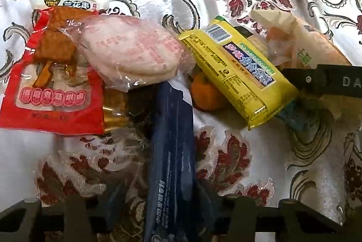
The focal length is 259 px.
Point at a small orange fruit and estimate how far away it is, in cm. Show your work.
Position in the image: (206, 94)
Endpoints: (188, 78), (217, 110)
Size in pixels = √((217 − 188)² + (110 − 78)²) = 43 px
Real size ≈ 3.5 cm
Depth = focal length × real size / size in pixels = 259 × 3.5 / 43 = 21.1 cm
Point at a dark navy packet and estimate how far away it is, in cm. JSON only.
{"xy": [171, 148], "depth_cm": 15.8}
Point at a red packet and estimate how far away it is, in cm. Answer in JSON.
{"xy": [51, 82], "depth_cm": 19.2}
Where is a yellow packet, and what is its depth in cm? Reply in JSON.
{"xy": [237, 68], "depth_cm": 19.2}
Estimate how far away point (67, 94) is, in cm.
19.2
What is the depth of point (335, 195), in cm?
16.4
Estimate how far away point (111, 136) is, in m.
0.181
